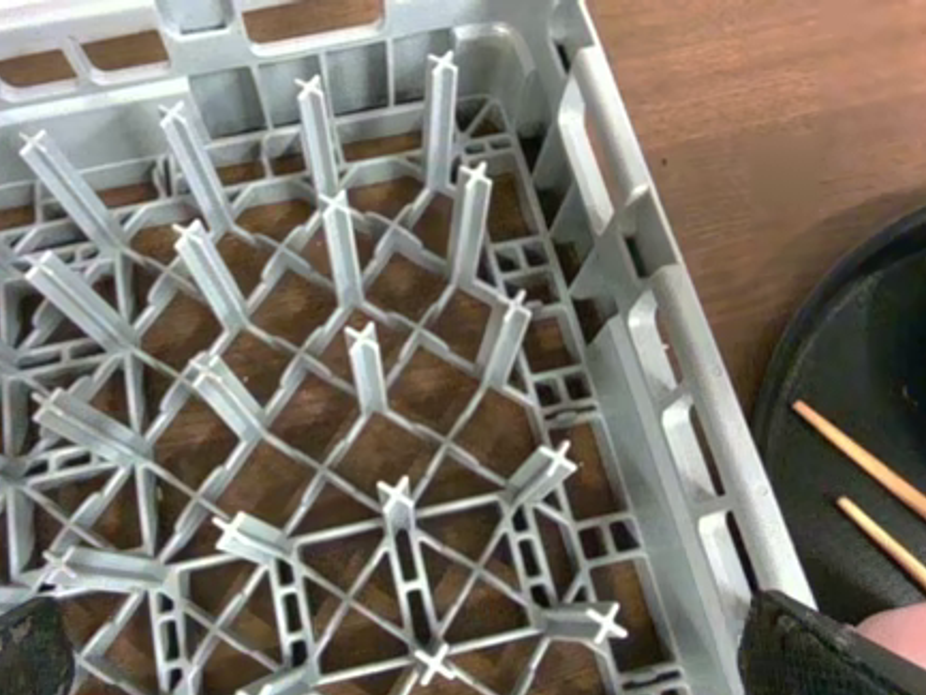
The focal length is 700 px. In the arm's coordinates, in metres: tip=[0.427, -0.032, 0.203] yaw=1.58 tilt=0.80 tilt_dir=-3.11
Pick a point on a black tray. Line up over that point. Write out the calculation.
Black tray: pixel (852, 362)
Spot straight below the gripper: (417, 633)
Error right in the image ≈ 0.205 m
Error up in the image ≈ 0.121 m
Image right, in the arm's axes = (cos(yaw), sin(yaw)) = (cos(1.58), sin(1.58)) = (-0.009, 1.000)
Image up, in the arm's axes = (-sin(yaw), cos(yaw)) = (-1.000, -0.009)
Move = error right × image right + error up × image up = 0.205 × (-0.009, 1.000) + 0.121 × (-1.000, -0.009) = (-0.123, 0.204) m
New position = tip + move = (0.427, -0.032) + (-0.123, 0.204) = (0.304, 0.172) m
Distance to move = √((-0.123)² + 0.204²) = 0.238 m
Lined up already (within 0.02 m)? 0.238 ≥ 0.02, so no
